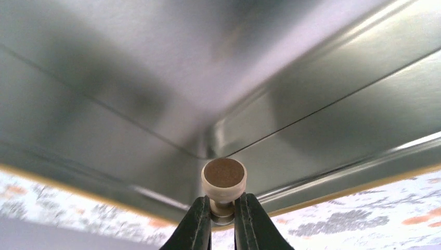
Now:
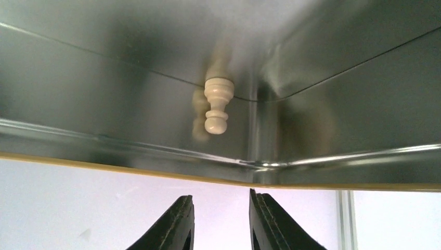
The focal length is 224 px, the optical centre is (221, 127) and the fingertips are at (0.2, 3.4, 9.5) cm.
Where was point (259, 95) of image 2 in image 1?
[207, 154]
